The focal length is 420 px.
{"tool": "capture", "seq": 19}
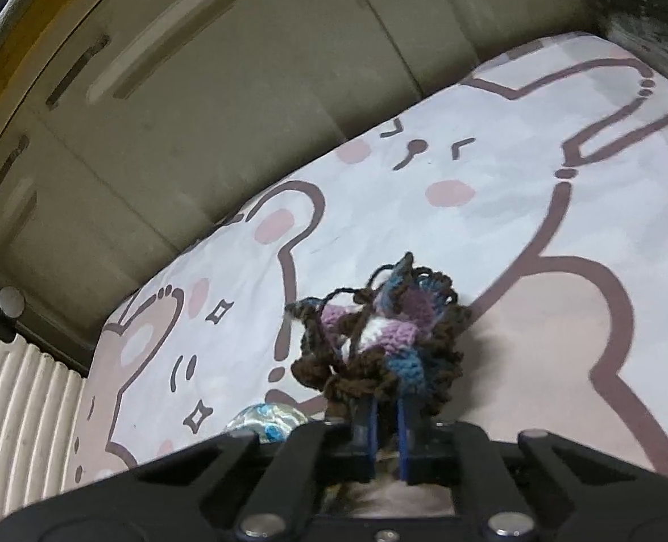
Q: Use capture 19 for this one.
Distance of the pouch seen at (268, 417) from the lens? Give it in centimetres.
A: ~20.3 cm.
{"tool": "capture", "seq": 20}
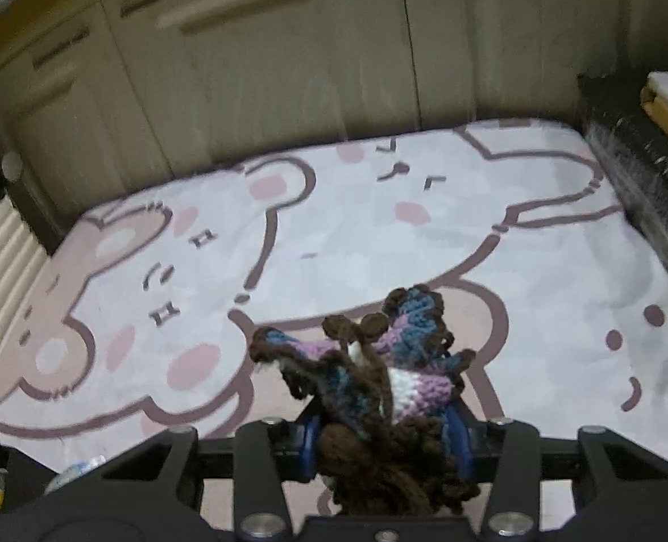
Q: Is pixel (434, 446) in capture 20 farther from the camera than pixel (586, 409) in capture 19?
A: No.
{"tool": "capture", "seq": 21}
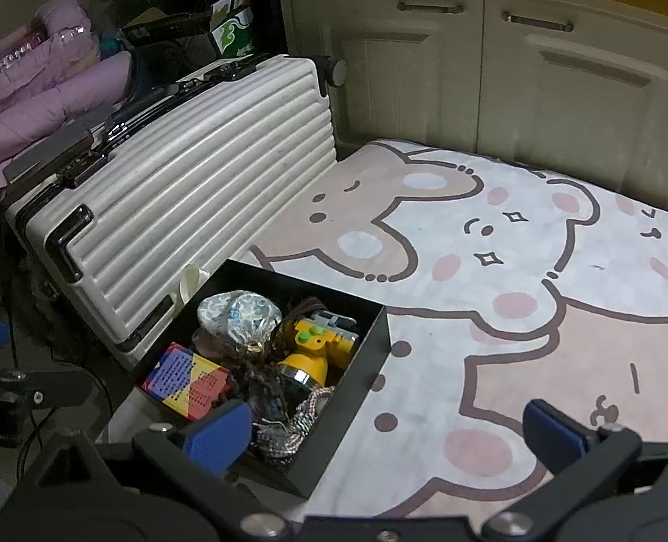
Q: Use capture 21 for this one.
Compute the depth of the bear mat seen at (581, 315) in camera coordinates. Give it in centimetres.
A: ~40.8 cm.
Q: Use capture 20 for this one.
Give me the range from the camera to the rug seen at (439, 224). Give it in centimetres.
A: ~36.6 cm.
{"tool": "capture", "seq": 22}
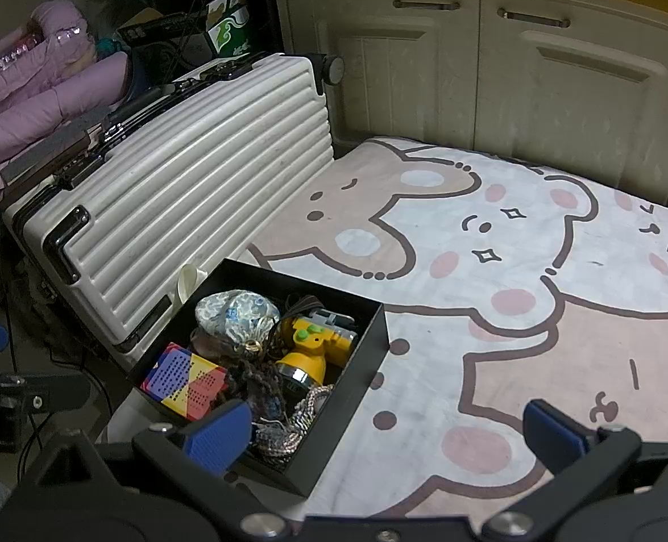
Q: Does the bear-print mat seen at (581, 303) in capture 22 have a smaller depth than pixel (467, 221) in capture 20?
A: No.
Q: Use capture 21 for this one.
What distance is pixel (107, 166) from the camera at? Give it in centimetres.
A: ~42.4 cm.
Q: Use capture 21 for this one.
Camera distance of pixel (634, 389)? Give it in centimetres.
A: ~33.2 cm.
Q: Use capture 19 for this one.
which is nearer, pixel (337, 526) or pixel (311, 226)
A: Pixel (337, 526).
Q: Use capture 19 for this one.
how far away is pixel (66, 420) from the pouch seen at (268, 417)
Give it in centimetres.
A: ~44.7 cm.
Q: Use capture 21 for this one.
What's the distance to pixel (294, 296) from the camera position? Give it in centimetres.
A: ~43.9 cm.
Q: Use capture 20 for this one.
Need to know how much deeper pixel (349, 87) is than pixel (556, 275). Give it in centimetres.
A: ~17.5 cm.
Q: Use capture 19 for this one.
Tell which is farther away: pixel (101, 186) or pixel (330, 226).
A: Pixel (101, 186).
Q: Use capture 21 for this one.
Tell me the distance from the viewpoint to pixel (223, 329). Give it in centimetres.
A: ~38.7 cm.
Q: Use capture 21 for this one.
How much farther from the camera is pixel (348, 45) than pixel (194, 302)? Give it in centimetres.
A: ~24.2 cm.
